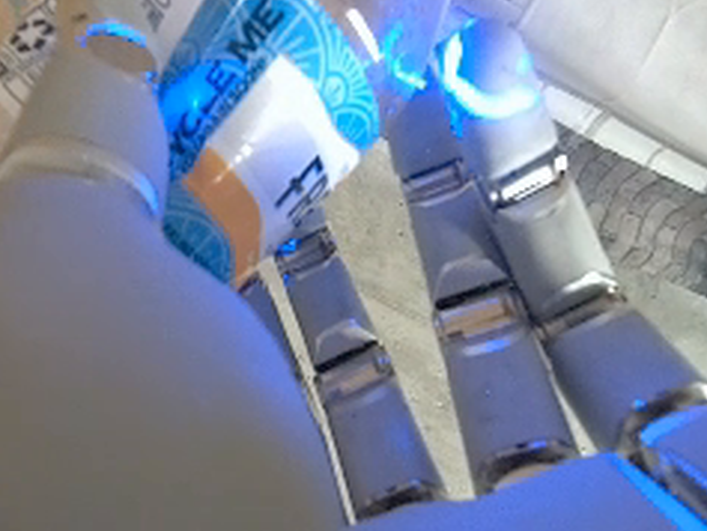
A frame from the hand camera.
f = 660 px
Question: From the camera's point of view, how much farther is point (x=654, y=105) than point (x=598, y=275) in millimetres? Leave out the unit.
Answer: 635

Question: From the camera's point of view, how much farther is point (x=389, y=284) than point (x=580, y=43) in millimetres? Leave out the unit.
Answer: 226

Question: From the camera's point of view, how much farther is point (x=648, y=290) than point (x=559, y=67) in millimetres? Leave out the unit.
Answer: 270

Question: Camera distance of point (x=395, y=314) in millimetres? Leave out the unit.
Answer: 918

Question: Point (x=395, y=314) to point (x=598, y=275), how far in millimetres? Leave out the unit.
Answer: 798

